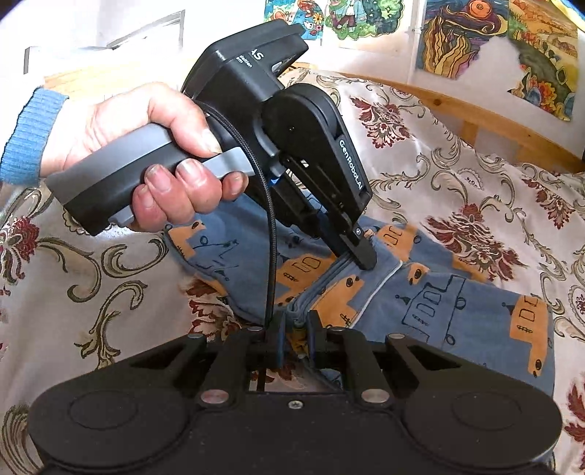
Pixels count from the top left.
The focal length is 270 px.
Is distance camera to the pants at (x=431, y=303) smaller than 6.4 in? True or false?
false
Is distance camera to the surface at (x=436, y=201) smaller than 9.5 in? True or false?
false
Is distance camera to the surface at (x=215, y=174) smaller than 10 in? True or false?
true
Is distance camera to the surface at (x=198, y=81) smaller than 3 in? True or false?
false
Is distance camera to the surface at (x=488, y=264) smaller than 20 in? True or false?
true
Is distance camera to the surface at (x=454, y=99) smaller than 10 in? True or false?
false
